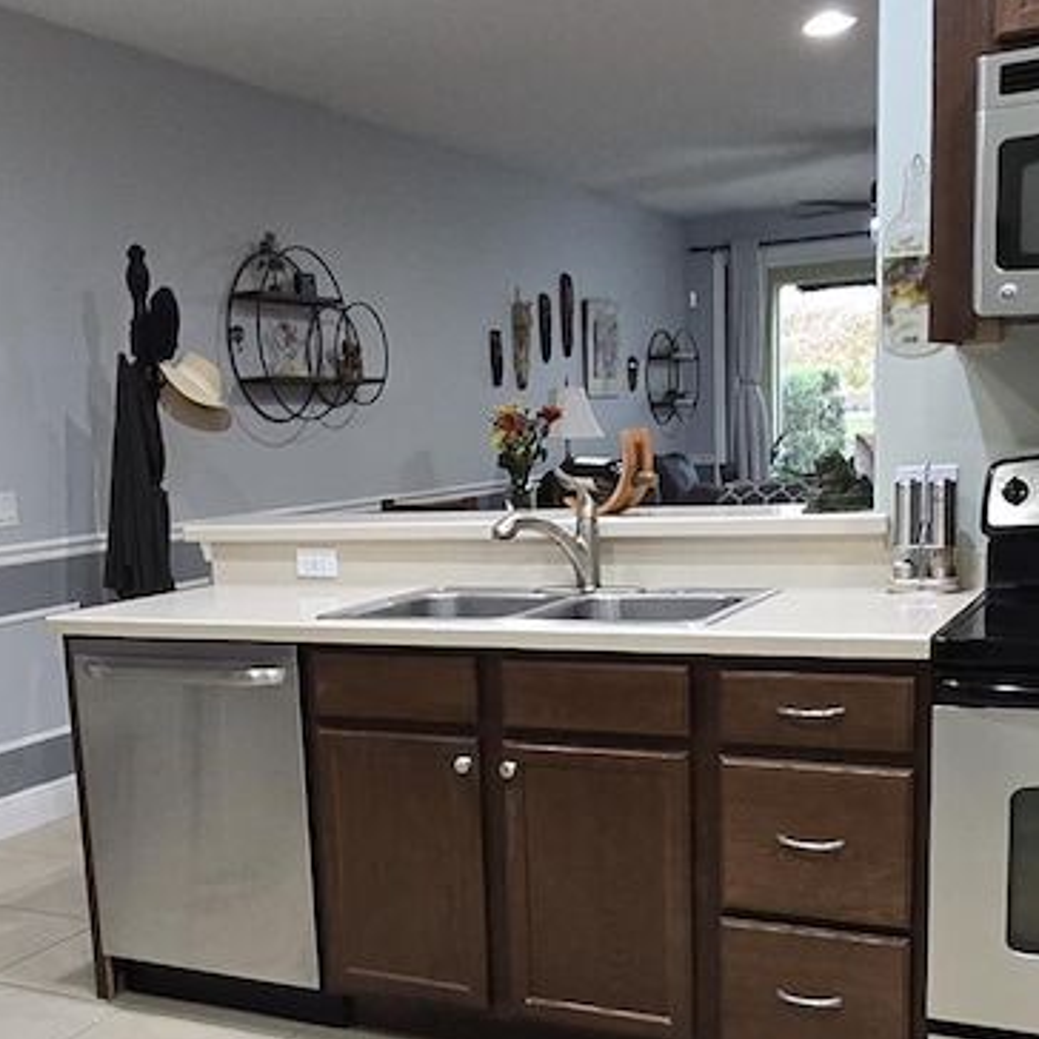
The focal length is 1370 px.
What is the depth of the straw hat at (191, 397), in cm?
455.5
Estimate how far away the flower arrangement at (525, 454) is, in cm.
351.8
